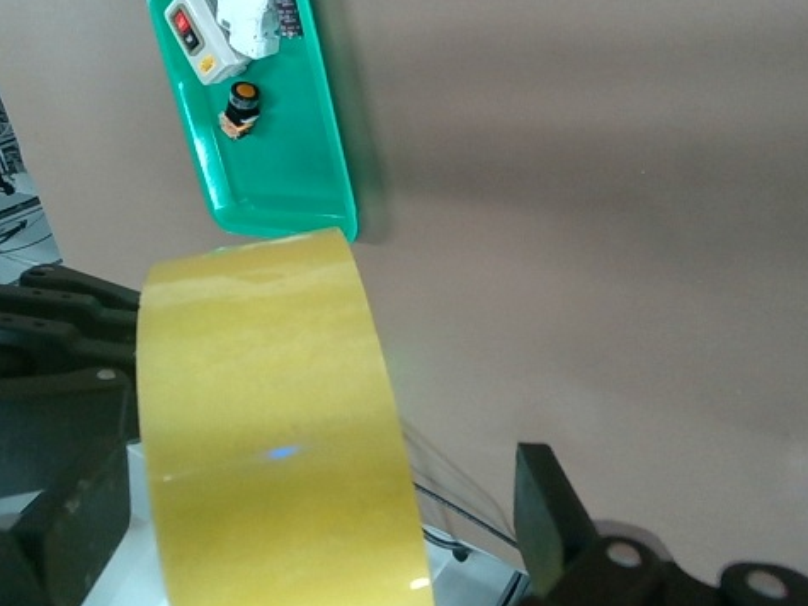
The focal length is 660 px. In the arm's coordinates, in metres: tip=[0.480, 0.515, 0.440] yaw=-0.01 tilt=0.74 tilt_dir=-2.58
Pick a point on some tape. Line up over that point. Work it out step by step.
Tape: at (274, 451)
Where the gripper would land: (724, 63)
Offset right in the picture ≈ 0.015 m (as if seen from straight overhead; perspective puts the point's pixel left of the landing spot)
Offset up in the picture ≈ 0.038 m (as if seen from straight overhead; perspective puts the point's pixel below the landing spot)
Picture right, in the arm's axes = (cos(yaw), sin(yaw)) = (cos(-0.01), sin(-0.01)) = (1.000, -0.010)
Picture up, in the arm's axes = (-sin(yaw), cos(yaw)) = (0.010, 1.000)
Move = offset right * picture right + offset up * picture up = 0.015 * (1.000, -0.010) + 0.038 * (0.010, 1.000) = (0.015, 0.038) m
Goal = tip + move = (0.480, 0.515) + (0.015, 0.038) = (0.495, 0.553) m
Length of the move = sqrt(0.015^2 + 0.038^2) = 0.041 m
Lined up before moving (within 0.02 m)? 0.041 >= 0.02, so no
